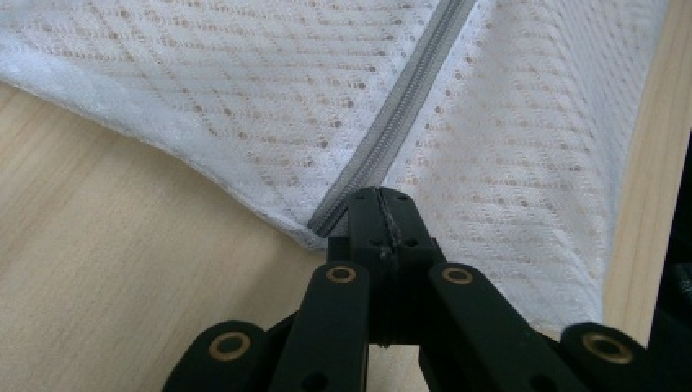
The z-distance from the camera to the surface at (518, 121) is 14 cm.
Looking through the camera, the grey zipper at (392, 123) is about 12 cm away.
Out of the surface at (126, 267) and the surface at (616, 316), the one further from the camera is the surface at (616, 316).
Looking through the camera, the surface at (43, 275) is about 10 cm away.
The image puts the surface at (658, 48) at a depth of 16 cm.
